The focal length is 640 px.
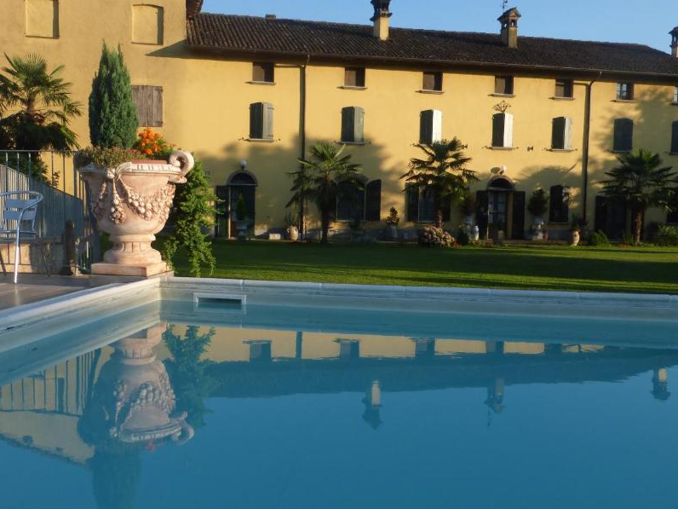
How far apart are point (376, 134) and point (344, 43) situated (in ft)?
11.1

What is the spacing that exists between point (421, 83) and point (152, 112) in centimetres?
921

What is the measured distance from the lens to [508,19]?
80.3ft

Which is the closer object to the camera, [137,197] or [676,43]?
[137,197]

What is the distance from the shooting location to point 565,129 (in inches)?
922

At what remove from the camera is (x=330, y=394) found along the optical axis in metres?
3.88

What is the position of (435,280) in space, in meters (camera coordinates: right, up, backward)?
(1.49, -0.39, -9.88)

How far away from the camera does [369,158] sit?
22.4 meters

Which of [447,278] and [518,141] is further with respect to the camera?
[518,141]

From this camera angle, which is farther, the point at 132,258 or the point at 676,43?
the point at 676,43

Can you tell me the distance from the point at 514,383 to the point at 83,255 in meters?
5.51

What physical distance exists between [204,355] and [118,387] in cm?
99

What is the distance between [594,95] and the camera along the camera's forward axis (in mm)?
23734

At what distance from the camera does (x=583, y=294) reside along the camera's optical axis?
6.64 m

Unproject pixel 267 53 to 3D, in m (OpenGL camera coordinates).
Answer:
(-2.36, 6.57, -20.95)

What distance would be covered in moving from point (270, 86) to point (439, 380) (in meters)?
18.6

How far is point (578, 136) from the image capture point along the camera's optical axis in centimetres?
2375

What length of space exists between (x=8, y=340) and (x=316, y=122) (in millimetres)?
18236

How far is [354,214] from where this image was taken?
22.2m

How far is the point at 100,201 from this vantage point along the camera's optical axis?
22.8ft

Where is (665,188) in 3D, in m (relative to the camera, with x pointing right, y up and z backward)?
(11.18, 2.24, -22.11)

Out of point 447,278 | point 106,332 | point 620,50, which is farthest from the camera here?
point 620,50

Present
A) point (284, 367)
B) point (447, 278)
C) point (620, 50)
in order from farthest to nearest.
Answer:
point (620, 50)
point (447, 278)
point (284, 367)
